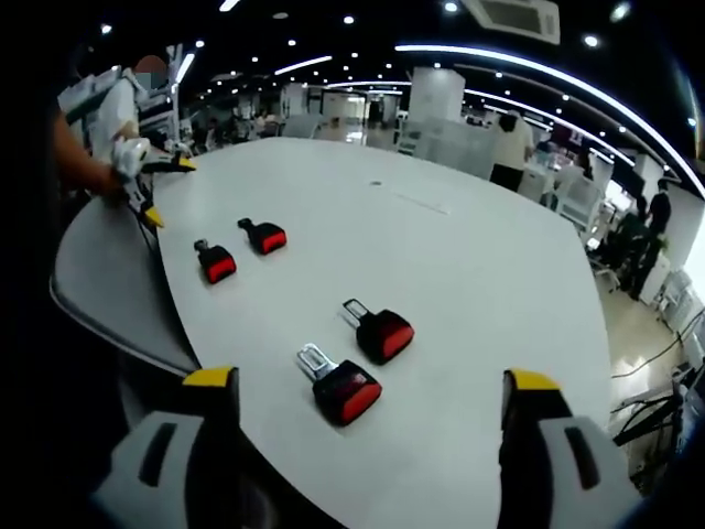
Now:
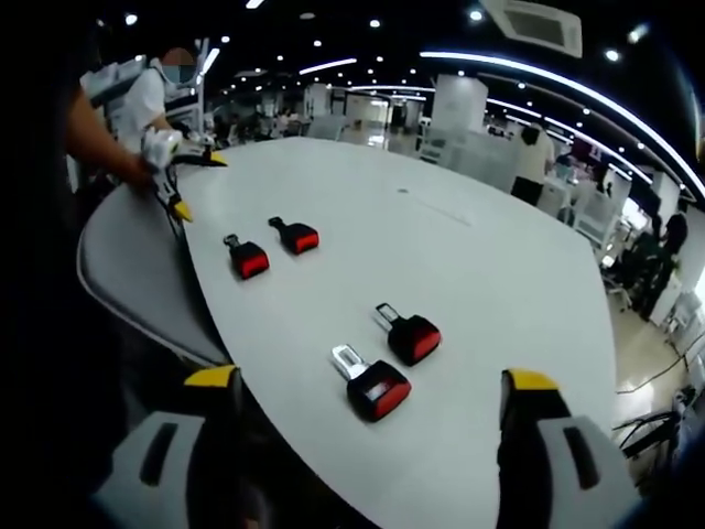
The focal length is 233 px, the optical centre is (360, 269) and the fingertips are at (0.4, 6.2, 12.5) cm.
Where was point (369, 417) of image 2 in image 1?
[338, 421]
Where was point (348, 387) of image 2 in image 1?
[314, 389]
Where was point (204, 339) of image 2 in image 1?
[175, 348]
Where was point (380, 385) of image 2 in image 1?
[348, 386]
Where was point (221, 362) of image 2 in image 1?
[192, 369]
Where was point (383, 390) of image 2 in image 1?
[352, 392]
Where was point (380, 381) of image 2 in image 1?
[348, 383]
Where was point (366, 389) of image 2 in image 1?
[334, 391]
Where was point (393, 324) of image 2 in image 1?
[361, 320]
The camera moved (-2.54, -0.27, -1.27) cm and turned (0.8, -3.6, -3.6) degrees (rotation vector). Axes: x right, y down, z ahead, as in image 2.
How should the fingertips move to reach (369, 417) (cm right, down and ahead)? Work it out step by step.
Same point in image 1: (338, 421)
Lens distortion: too large to triangulate
Depth by eye: about 18.6 cm
Right of the camera: about 0.8 cm
Down from the camera: about 13.8 cm
Offset = (right, down, depth) - fingertips = (0.8, 13.8, 18.6) - (0.4, 6.2, 12.5) = (0.4, 7.6, 6.1) cm
If I closed now, would that point be between the fingertips? no
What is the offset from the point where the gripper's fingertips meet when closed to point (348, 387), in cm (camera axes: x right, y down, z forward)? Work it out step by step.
Same point in image 1: (314, 389)
Lens distortion: too large to triangulate
Depth by eye: about 19.9 cm
Right of the camera: about -1.1 cm
Down from the camera: about 11.1 cm
Offset = (right, down, depth) - fingertips = (-1.1, 11.1, 19.9) - (0.4, 6.2, 12.5) = (-1.5, 4.9, 7.4) cm
If I closed now, would that point be between the fingertips? no
